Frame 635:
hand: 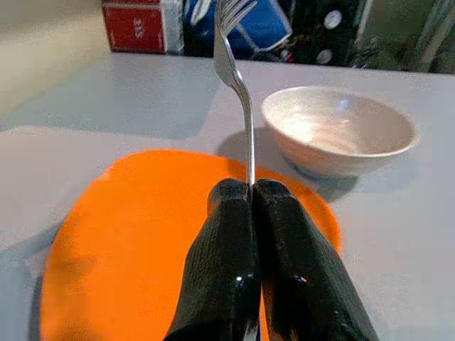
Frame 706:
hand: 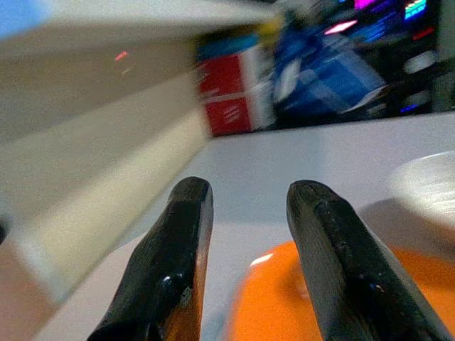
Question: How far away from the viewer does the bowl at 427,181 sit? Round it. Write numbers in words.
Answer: thirty-three centimetres

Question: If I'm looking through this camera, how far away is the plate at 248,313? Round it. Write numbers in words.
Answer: twenty-six centimetres

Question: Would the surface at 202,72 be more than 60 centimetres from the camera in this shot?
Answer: yep

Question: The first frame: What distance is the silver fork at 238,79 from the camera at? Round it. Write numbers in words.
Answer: eleven centimetres

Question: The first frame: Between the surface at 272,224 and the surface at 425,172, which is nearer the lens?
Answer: the surface at 272,224

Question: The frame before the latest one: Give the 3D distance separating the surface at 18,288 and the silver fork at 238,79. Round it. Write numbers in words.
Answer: twenty centimetres

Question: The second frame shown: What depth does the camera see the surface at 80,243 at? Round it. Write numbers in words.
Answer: forty-two centimetres

